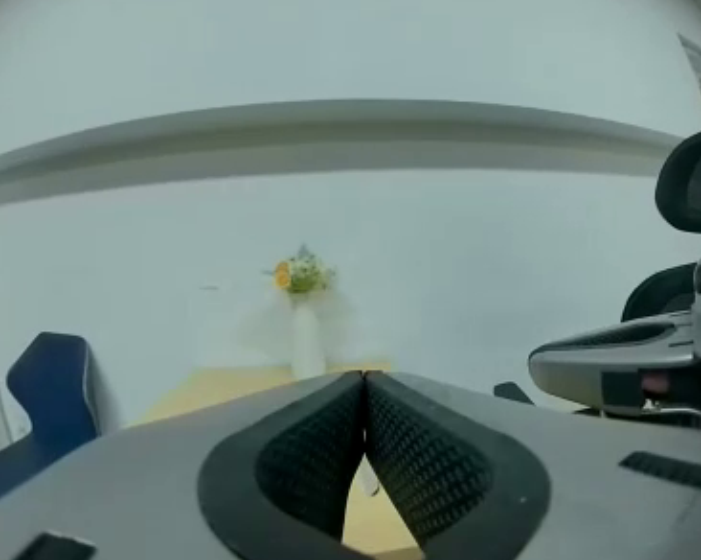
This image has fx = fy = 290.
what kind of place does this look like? indoor room with a plain pale wall
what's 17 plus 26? 43
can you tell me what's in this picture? a wrist camera view past closed black gripper fingers shows a white vase of yellow and orange flowers against a pale wall, with a blue chair on the left and grey and black equipment on the right.
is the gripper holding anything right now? no, nothing
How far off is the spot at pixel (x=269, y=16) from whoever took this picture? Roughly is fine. 66 cm
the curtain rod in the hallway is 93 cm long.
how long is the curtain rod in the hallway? the curtain rod in the hallway is 93 cm long.
